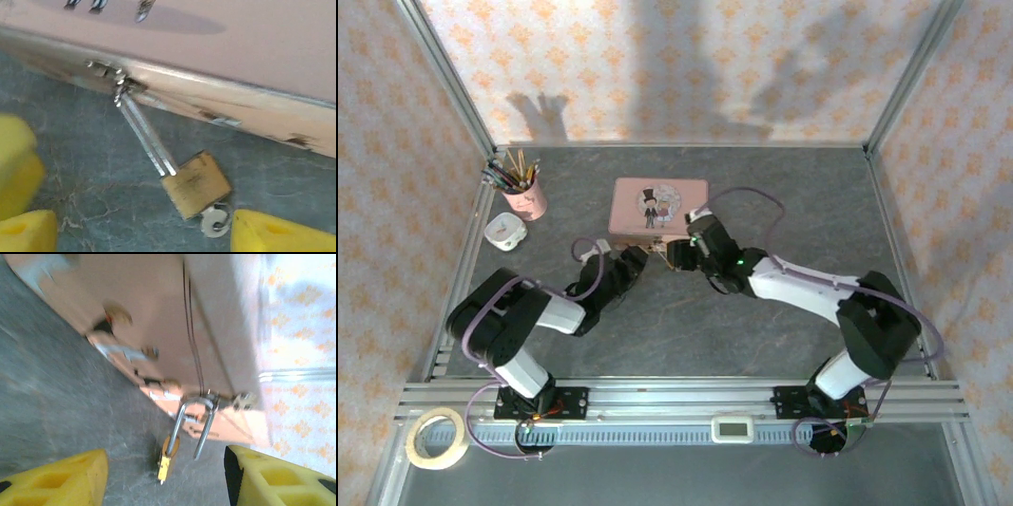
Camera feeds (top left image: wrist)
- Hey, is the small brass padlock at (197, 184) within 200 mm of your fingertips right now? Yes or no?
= yes
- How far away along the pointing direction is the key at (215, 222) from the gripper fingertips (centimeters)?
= 8
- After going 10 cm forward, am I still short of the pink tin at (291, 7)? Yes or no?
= no
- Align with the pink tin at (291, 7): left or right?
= right
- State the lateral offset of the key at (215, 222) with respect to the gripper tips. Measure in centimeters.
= right 4
